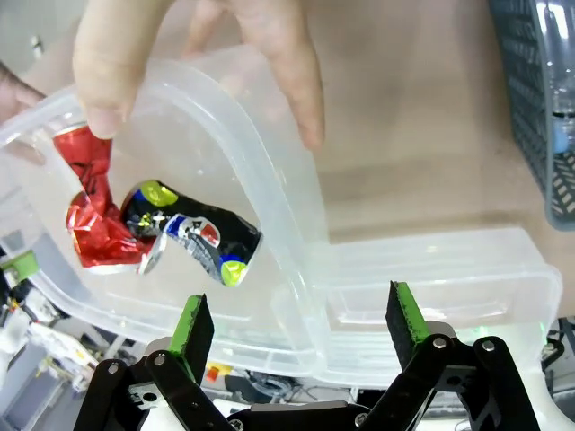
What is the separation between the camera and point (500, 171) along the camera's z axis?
0.292 metres

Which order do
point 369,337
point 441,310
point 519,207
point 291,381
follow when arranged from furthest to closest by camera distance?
point 291,381
point 369,337
point 441,310
point 519,207

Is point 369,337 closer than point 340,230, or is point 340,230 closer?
point 340,230

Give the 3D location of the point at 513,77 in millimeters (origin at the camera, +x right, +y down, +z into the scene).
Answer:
(189, -121, 207)

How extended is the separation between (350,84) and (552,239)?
1.012ft

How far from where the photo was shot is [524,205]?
0.990ft

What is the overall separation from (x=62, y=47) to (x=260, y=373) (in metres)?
0.962

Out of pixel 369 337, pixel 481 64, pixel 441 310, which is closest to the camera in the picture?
pixel 481 64

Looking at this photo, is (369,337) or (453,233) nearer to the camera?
(453,233)

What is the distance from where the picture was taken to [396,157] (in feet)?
1.058

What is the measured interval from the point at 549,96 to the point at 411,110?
15.7cm

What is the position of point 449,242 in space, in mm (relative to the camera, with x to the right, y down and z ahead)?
(193, 25, 355)

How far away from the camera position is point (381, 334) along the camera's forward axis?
1.627ft

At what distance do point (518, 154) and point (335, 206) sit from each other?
219 millimetres

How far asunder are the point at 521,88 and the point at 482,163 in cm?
11.1

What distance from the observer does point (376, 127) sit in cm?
31.0

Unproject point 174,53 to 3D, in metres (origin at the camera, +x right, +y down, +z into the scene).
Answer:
(-0.127, -0.190, 0.318)

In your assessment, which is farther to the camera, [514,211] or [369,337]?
[369,337]

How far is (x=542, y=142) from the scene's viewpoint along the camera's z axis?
173mm

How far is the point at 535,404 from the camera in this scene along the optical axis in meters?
0.358

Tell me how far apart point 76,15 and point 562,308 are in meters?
0.825

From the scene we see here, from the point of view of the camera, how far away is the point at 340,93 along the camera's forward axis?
301mm

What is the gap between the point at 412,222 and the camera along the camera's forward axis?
0.361 m
